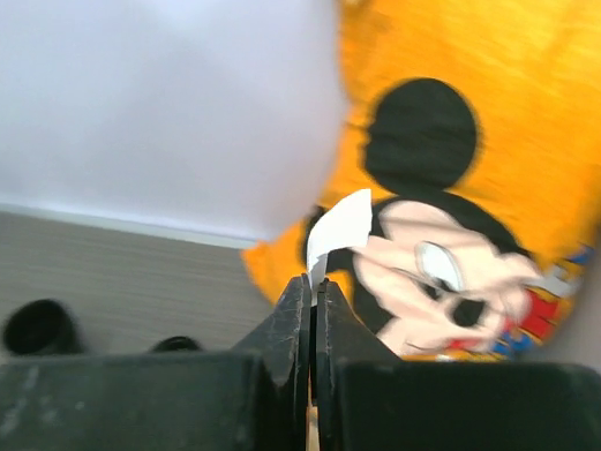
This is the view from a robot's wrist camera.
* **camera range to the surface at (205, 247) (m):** 0.876
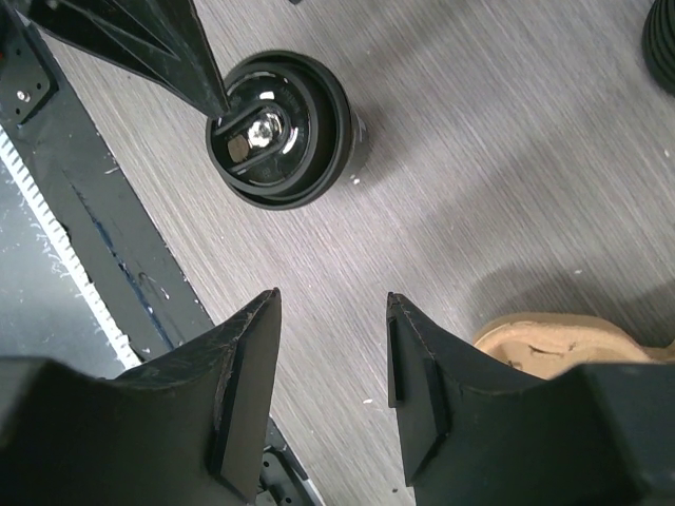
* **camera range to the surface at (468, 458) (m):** 0.063
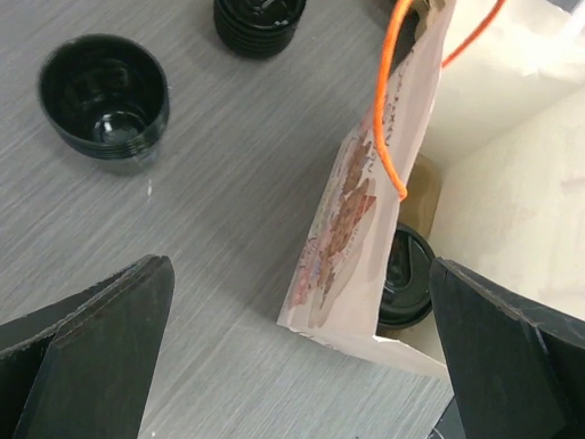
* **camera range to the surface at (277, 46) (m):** 0.464
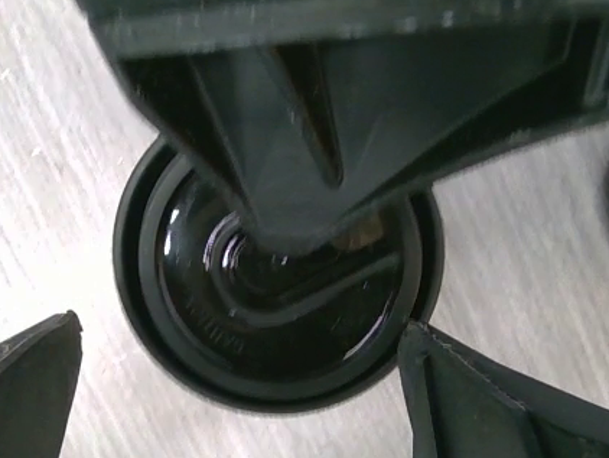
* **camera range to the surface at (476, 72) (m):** 0.086
